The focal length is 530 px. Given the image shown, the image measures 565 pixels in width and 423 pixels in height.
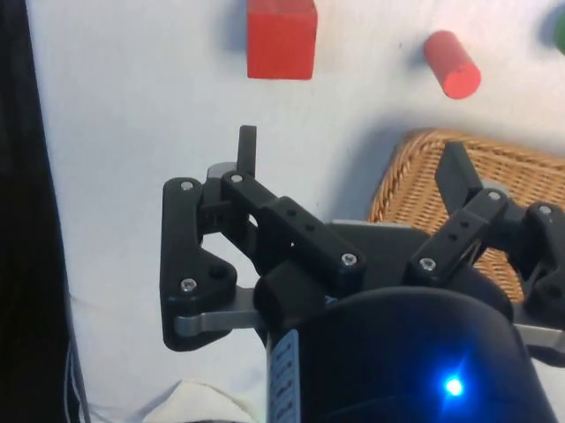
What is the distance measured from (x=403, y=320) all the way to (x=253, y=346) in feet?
2.00

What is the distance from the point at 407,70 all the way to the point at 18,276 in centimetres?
107.8

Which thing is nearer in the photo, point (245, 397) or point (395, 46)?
point (395, 46)

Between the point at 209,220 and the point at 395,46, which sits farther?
the point at 395,46

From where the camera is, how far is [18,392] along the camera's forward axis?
1.04 m

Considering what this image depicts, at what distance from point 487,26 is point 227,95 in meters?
0.22

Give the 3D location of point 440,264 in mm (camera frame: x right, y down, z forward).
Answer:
(39, 11, 133)

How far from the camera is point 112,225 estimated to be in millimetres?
552

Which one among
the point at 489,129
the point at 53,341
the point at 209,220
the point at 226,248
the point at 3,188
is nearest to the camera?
the point at 209,220

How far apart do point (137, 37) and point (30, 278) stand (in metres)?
0.99

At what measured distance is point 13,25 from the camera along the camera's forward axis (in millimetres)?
1050

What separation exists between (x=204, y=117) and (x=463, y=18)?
227mm

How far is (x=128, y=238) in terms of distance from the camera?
0.56 meters

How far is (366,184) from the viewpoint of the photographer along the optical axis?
1.755 ft

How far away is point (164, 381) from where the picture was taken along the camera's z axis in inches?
29.20

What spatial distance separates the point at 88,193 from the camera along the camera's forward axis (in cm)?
52.3

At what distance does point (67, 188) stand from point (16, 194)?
2.876 feet

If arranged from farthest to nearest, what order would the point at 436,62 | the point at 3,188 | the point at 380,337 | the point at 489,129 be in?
1. the point at 3,188
2. the point at 489,129
3. the point at 436,62
4. the point at 380,337

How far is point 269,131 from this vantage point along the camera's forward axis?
48.7 centimetres

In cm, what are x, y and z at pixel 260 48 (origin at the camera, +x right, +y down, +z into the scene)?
(-1.7, -12.3, 38.3)

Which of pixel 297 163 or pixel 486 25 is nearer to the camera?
pixel 486 25

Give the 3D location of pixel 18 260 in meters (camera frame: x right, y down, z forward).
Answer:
(-0.621, 0.093, 1.269)

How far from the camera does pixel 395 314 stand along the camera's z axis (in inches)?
4.53
